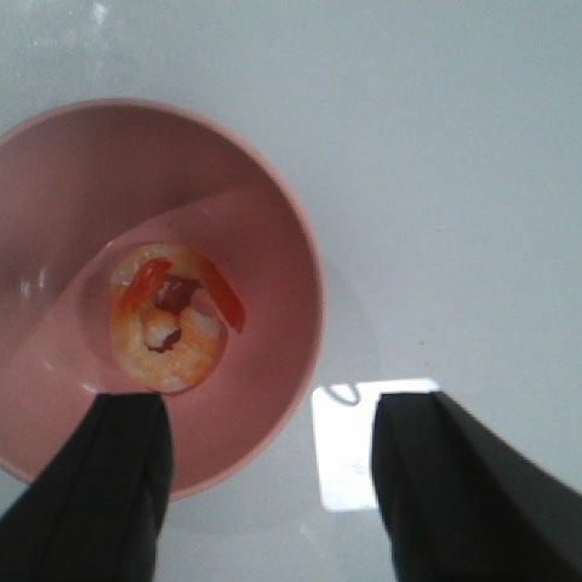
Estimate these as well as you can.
> Find the true width of the shrimp. Give it in centimetres. Number only.
5.4
> please estimate depth for the pink bowl
Give it in centimetres. Number only.
22.4
